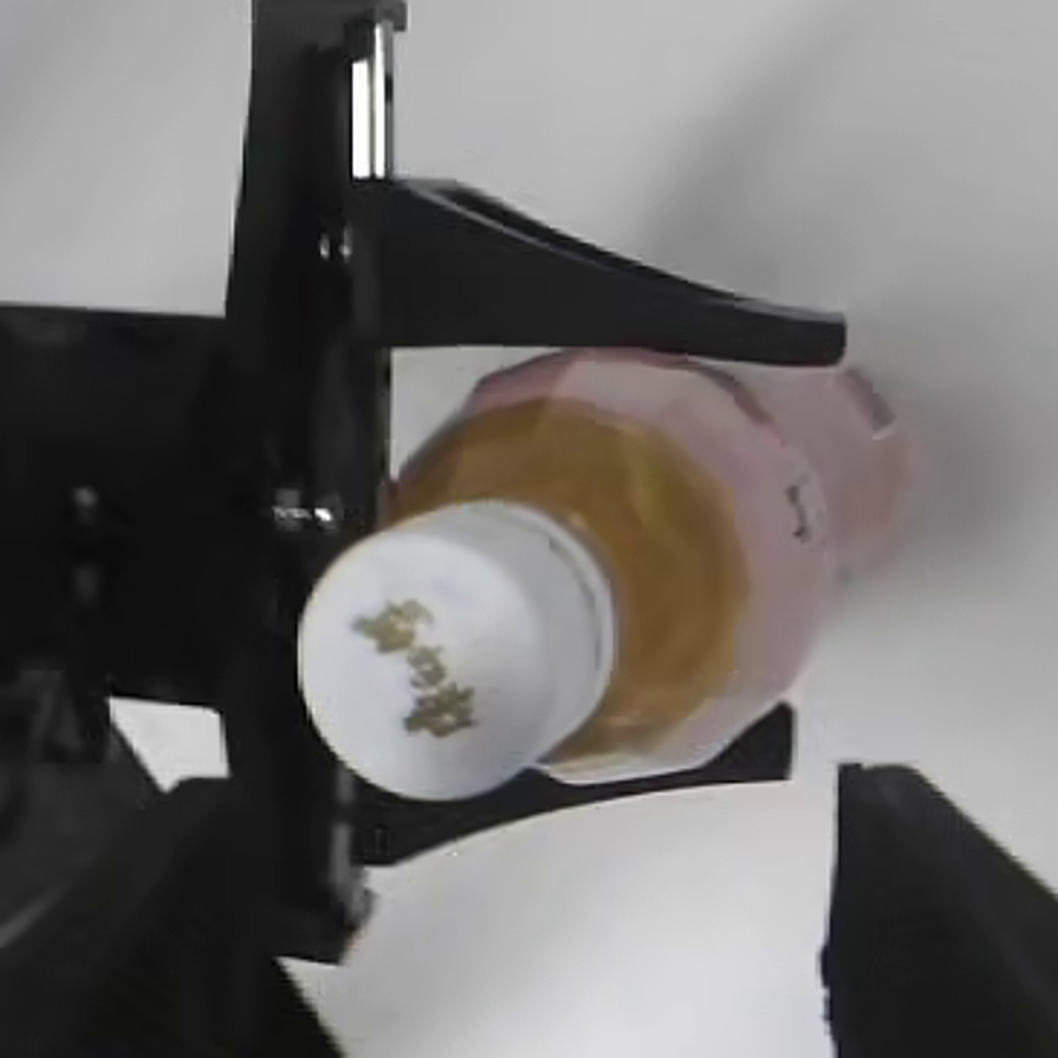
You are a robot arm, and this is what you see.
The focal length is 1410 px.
Prompt: So how far is the bottle at <695, 553> from the cap at <458, 651>?
1) 0.041 m
2) 0.013 m
3) 0.023 m
4) 0.007 m
Response: 1

Prompt: narrower than 0.08 m, the cap at <458, 651>?
1) No
2) Yes
Response: 2

Prompt: Work out how far the bottle at <695, 553> is from the camera's viewpoint.
1) 0.295 m
2) 0.168 m
Response: 2

